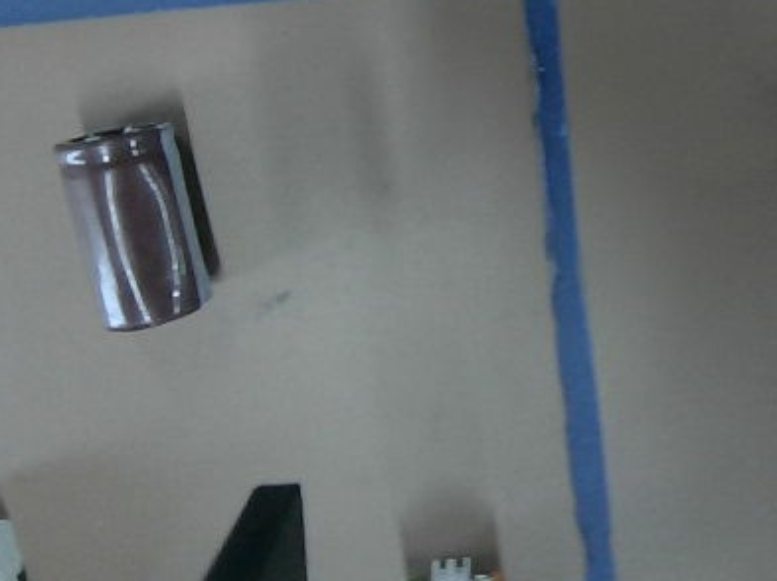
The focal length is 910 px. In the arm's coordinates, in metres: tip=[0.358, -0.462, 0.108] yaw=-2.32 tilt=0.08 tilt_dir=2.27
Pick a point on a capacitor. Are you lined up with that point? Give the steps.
Capacitor: at (123, 174)
Spot straight below the gripper: (549, 302)
Offset right in the picture ~ -0.110 m
Offset up in the picture ~ 0.044 m
Picture right, in the arm's axes = (cos(yaw), sin(yaw)) = (cos(-2.32), sin(-2.32)) = (-0.681, -0.732)
Picture up, in the arm's axes = (-sin(yaw), cos(yaw)) = (0.732, -0.681)
Move = offset right * picture right + offset up * picture up = -0.110 * (-0.681, -0.732) + 0.044 * (0.732, -0.681) = (0.107, 0.051) m
Goal = tip + move = (0.358, -0.462) + (0.107, 0.051) = (0.465, -0.411) m
Length of the move = sqrt(0.107**2 + 0.051**2) = 0.119 m
Lined up (within 0.02 m)? 0.119 >= 0.02, so no
